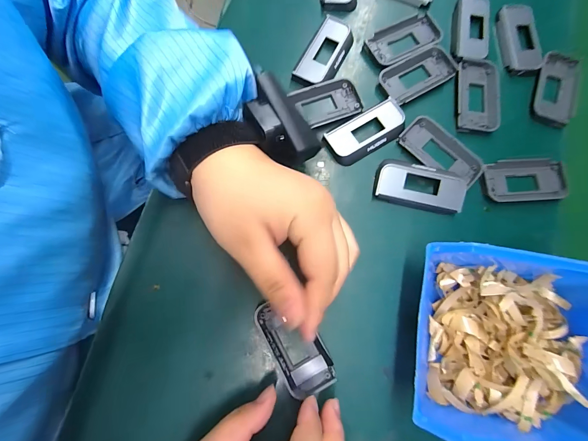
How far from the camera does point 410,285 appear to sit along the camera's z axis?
25.2cm

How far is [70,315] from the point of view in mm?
196

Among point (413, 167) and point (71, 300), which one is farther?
point (413, 167)

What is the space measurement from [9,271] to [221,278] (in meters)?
0.127

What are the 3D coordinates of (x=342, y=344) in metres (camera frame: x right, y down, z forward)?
(0.040, 0.102, 0.247)

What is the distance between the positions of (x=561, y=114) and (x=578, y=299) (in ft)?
0.561

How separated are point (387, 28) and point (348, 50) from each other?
0.043 metres

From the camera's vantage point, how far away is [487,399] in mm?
214

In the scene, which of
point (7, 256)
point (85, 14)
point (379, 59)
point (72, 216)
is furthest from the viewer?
point (379, 59)

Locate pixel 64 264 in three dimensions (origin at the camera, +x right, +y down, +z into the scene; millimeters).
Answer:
(-142, 27, 186)

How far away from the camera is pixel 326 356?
23.2 cm

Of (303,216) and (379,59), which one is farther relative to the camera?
(379,59)

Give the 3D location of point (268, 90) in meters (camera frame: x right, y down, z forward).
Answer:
(-0.018, -0.095, 0.219)

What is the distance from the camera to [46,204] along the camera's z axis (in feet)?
0.561

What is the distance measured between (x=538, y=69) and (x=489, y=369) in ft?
0.920

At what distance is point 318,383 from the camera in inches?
8.94

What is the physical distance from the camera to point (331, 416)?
0.198 m

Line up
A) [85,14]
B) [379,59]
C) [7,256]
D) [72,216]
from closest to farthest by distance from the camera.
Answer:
[7,256], [72,216], [85,14], [379,59]

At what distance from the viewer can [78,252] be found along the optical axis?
19.6 cm

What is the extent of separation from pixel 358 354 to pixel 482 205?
171 millimetres

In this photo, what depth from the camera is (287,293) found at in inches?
6.80

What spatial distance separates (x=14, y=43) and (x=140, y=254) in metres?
0.151

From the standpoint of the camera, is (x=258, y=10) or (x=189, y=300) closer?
(x=189, y=300)
